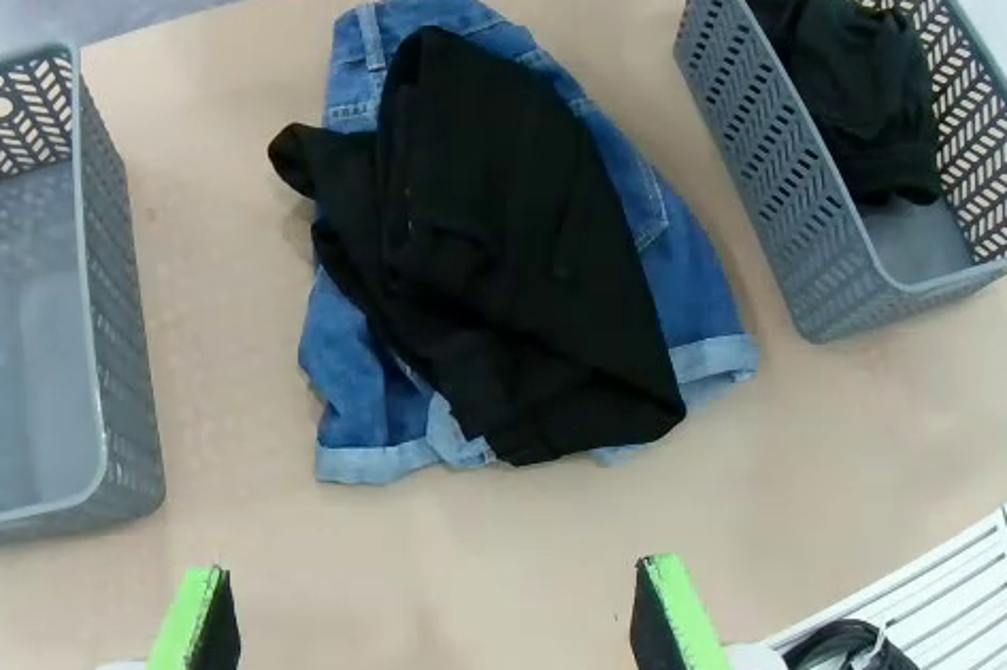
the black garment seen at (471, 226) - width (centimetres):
17
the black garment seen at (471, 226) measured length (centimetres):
27
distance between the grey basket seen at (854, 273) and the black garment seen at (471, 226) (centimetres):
24
